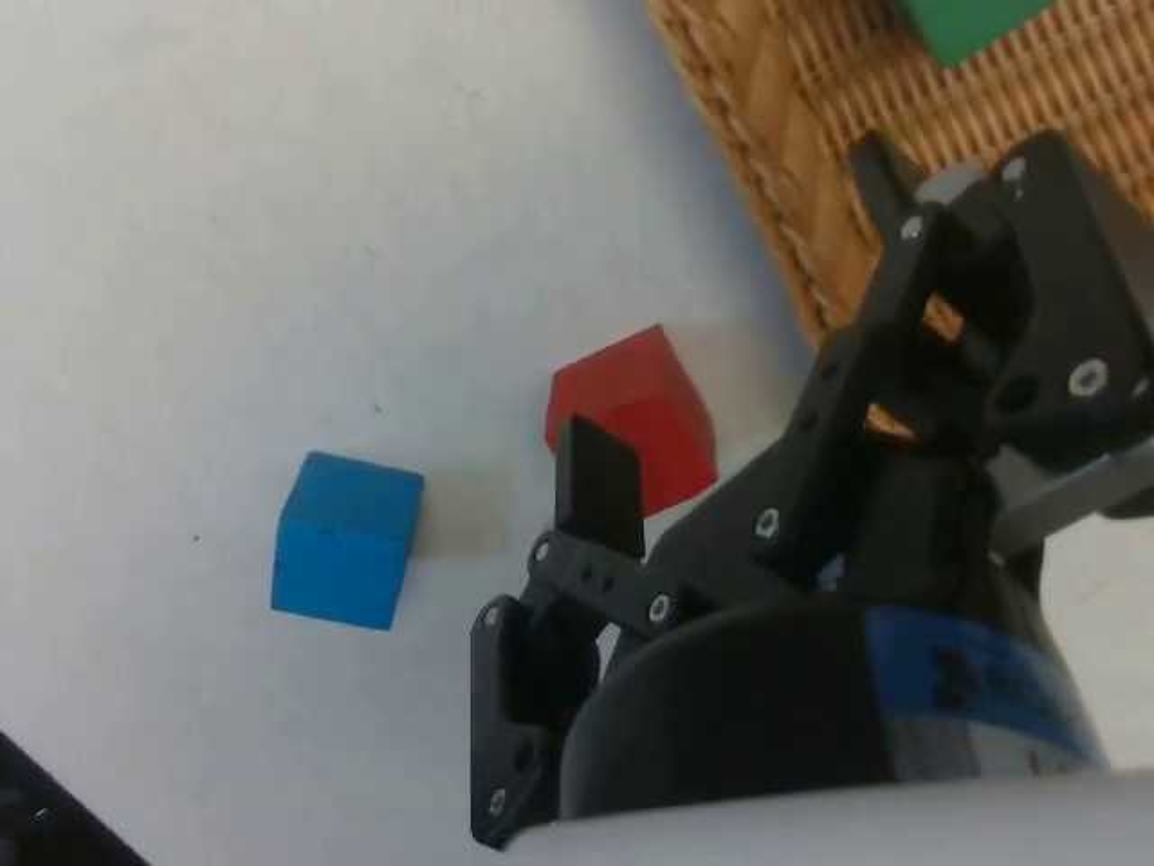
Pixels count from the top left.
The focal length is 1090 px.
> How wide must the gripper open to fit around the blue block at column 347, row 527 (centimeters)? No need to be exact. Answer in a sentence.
The real width of the blue block at column 347, row 527 is roughly 5 cm.
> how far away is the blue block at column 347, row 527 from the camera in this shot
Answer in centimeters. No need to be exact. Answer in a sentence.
From where the picture was taken, the blue block at column 347, row 527 is about 43 cm away.
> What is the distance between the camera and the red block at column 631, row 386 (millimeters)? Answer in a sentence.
The red block at column 631, row 386 is at a depth of 394 mm.
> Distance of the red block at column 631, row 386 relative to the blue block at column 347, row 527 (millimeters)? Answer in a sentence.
In the real scene, the blue block at column 347, row 527 and the red block at column 631, row 386 are separated by 127 mm, point to point.
